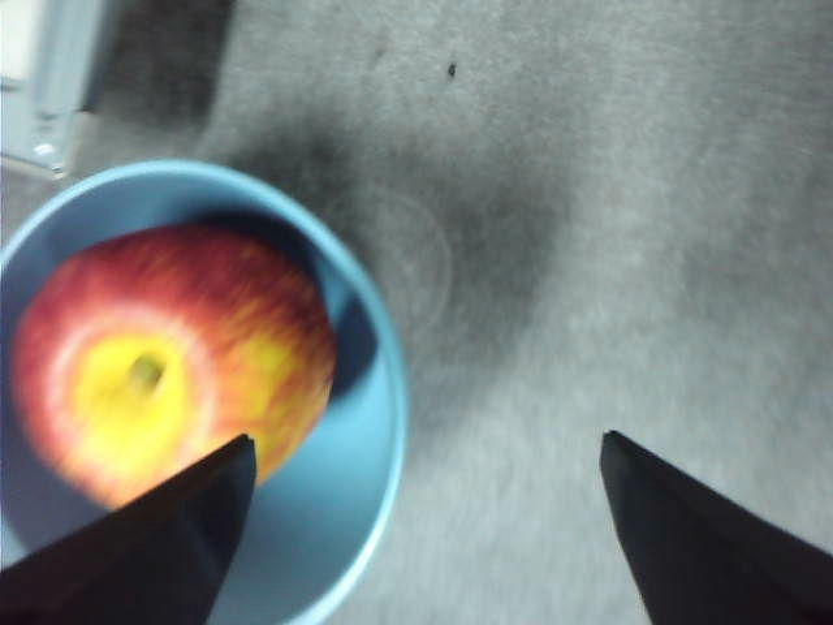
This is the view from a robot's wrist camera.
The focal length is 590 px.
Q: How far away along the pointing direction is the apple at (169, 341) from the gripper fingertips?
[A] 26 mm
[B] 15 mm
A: [B]
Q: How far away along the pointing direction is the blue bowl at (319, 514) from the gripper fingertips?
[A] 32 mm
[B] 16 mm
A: [A]
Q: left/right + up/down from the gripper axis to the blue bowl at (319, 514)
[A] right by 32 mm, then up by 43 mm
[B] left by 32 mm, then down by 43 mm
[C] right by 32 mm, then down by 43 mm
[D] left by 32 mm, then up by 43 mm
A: [B]
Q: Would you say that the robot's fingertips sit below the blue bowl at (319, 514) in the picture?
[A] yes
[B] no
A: [B]
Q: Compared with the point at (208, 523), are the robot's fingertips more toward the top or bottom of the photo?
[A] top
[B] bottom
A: [A]
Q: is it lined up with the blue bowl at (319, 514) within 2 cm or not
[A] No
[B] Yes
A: [A]
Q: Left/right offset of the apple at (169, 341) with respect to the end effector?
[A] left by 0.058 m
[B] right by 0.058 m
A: [A]
